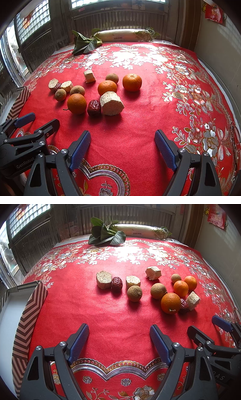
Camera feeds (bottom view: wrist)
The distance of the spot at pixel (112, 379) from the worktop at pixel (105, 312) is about 9 cm.
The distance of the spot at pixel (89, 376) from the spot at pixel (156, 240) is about 52 cm.
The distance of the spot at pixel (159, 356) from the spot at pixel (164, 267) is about 21 cm.
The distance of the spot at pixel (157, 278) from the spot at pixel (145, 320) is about 10 cm.
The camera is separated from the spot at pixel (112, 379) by 8 cm.
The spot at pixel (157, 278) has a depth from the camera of 18 cm.
